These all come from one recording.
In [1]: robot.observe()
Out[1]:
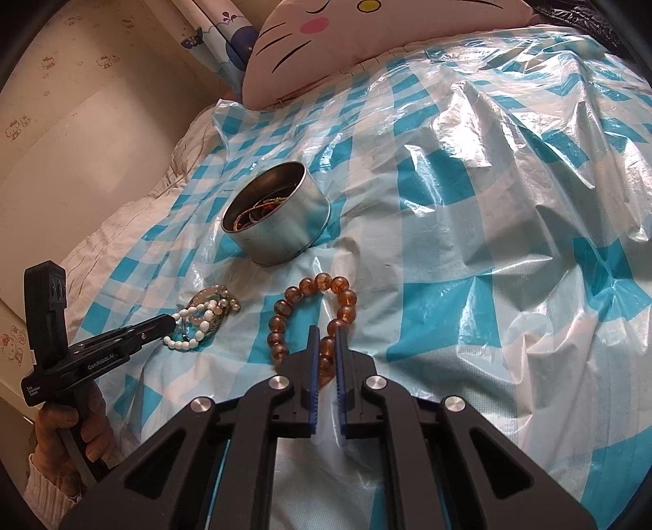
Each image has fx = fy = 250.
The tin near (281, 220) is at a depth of 7.7 inches.
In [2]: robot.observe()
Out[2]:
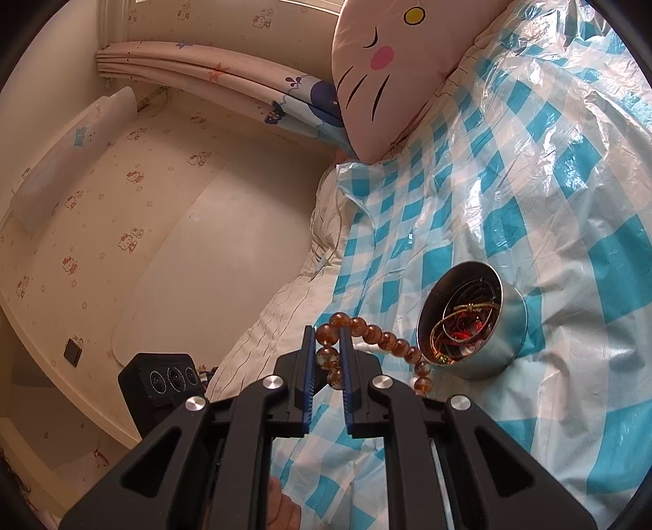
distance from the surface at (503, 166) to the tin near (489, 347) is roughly 9.3 inches
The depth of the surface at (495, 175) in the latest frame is 10.0 inches.
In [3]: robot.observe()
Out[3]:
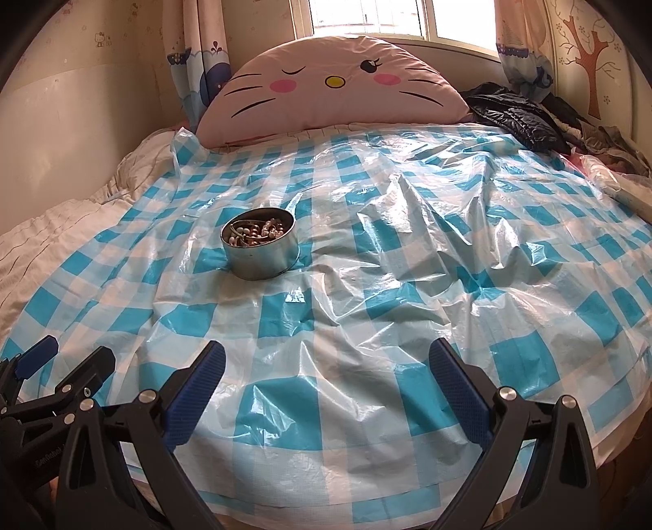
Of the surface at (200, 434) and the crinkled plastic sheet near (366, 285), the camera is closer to the surface at (200, 434).
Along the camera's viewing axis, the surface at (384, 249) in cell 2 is 21.6 inches out.
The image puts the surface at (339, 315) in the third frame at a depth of 9.1 inches.
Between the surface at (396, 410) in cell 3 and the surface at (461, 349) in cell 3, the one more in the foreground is the surface at (396, 410) in cell 3.
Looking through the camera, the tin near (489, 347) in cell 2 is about 5.8 inches away.
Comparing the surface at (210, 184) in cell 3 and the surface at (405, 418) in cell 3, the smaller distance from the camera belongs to the surface at (405, 418) in cell 3.
